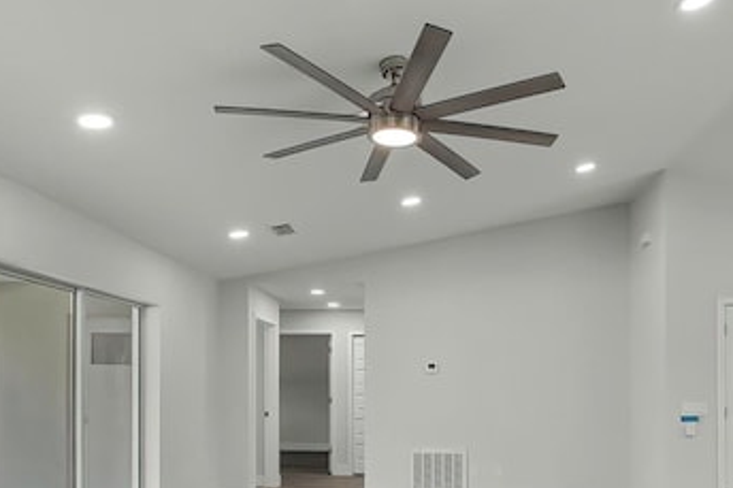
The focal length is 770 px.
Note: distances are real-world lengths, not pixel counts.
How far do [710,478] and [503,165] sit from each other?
134 inches

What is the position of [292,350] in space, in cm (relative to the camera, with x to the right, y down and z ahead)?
(-130, 191, 1355)

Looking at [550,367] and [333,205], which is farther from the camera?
[550,367]

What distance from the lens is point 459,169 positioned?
12.4ft

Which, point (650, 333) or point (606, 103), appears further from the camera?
point (650, 333)

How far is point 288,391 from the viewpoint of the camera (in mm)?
13348

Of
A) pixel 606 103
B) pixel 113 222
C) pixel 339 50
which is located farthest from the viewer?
pixel 113 222

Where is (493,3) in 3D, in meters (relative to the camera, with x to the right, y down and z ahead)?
(0.53, -1.00, 3.30)

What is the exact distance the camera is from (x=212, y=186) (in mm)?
5256

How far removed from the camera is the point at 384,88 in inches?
147

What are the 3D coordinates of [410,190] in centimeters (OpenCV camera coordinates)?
(35, -41, 618)

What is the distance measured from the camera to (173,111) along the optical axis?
154 inches

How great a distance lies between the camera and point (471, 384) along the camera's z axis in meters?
8.05

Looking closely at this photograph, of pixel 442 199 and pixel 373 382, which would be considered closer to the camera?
pixel 442 199

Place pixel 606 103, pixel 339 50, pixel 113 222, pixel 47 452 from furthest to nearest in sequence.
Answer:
pixel 47 452 > pixel 113 222 > pixel 606 103 > pixel 339 50

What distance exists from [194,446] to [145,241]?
7.68 feet

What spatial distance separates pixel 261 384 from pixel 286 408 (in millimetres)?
3925

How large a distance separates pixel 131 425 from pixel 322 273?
8.98 feet

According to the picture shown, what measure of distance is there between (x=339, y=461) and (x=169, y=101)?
7.94 m

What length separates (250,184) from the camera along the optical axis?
5.33 m

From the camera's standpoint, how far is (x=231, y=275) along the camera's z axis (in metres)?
8.62

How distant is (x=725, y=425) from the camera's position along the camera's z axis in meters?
6.55

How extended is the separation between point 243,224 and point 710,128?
147 inches
